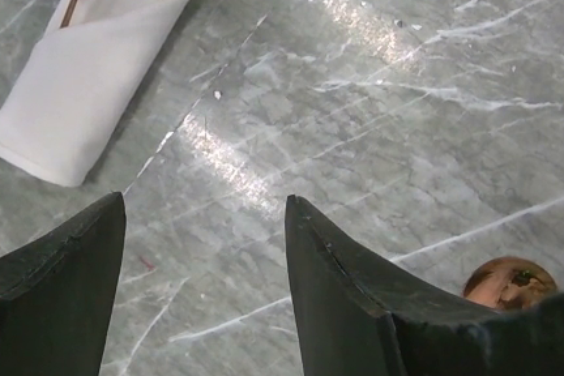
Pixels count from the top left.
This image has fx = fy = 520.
**quick check: the cloth at column 51, row 128 left or right of the tool tip
Answer in a sentence.**
For the cloth at column 51, row 128, it's left.

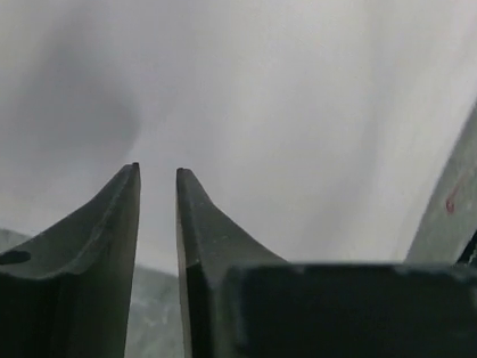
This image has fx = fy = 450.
**quick check: the cloth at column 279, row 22 left or right of the tool tip
Answer in a sentence.**
For the cloth, it's right.

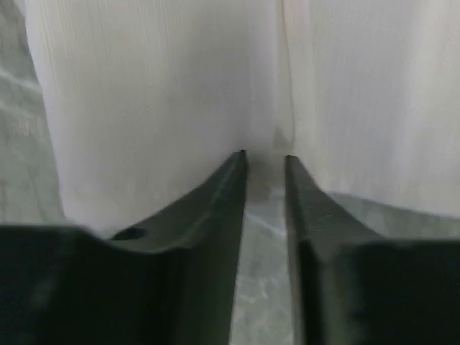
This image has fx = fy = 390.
**quick check: the cloth at column 314, row 15 left or right of the tool tip
Answer in a sentence.**
For the cloth at column 314, row 15, it's right.

